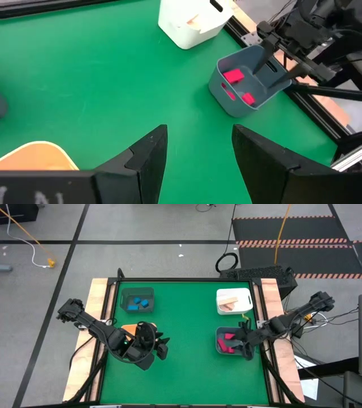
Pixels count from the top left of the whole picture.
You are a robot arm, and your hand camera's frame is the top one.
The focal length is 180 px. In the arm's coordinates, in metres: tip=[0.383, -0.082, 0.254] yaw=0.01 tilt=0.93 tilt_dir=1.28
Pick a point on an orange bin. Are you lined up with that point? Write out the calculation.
Orange bin: pixel (34, 156)
Where the gripper would land if lowered vertically: (134, 184)
Offset right in the picture ≈ -0.144 m
Offset up in the picture ≈ 0.023 m
Picture right, in the arm's axes = (cos(yaw), sin(yaw)) = (cos(0.01), sin(0.01)) = (1.000, 0.010)
Picture up, in the arm's axes = (-sin(yaw), cos(yaw)) = (-0.010, 1.000)
Move = offset right × picture right + offset up × picture up = -0.144 × (1.000, 0.010) + 0.023 × (-0.010, 1.000) = (-0.144, 0.022) m
Goal = tip + move = (0.383, -0.082) + (-0.144, 0.022) = (0.239, -0.060) m
Length of the move = √((-0.144)² + 0.022²) = 0.146 m
Lined up (within 0.02 m)? 0.146 ≥ 0.02, so no
